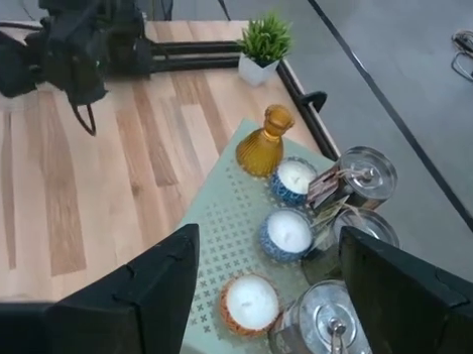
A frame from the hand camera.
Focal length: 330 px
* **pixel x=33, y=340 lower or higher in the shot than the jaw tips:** lower
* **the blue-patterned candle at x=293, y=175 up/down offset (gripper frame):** down 86 millimetres
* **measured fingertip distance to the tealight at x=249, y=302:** 247 millimetres
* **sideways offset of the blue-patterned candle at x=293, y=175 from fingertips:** right 60 millimetres
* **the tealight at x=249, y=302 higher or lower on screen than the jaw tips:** lower
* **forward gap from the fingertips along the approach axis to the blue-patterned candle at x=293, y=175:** 308 millimetres
